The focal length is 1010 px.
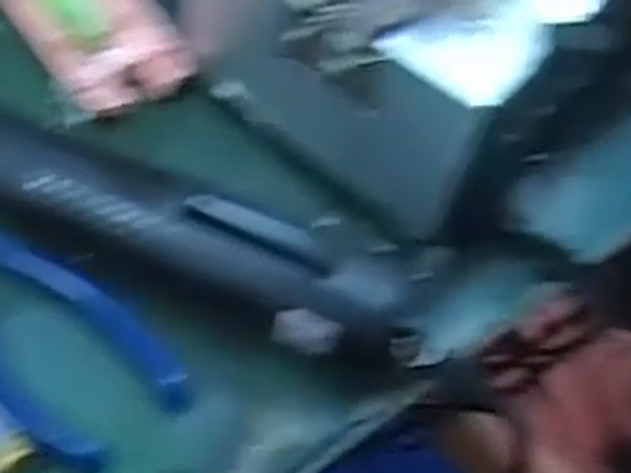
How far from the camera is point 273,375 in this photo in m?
0.342

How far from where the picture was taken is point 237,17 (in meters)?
0.373

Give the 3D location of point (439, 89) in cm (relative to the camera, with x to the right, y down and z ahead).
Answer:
(3.6, -4.4, 31.5)

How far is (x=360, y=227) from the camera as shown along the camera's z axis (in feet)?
1.238

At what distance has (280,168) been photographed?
389 millimetres

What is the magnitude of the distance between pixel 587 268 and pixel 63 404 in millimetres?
201

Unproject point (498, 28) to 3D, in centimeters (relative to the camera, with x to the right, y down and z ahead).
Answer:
(5.5, -6.3, 32.3)

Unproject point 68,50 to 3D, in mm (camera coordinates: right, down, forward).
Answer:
(-97, -74, 390)

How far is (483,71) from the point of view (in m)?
0.316

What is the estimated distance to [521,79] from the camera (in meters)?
0.317

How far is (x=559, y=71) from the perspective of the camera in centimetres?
36.0

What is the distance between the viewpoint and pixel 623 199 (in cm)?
41.1

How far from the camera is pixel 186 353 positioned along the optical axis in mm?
341
